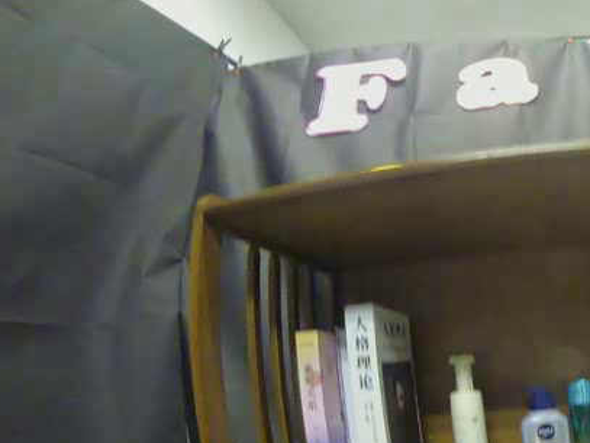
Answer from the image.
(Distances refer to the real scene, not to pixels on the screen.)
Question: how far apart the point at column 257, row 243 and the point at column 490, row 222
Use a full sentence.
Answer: The direct distance between the point at column 257, row 243 and the point at column 490, row 222 works out to 28.4 cm.

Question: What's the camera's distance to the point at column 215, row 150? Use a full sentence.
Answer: From the viewpoint of this photo, the point at column 215, row 150 is 126.5 cm away.

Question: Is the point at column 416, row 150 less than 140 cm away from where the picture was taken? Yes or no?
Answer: Yes

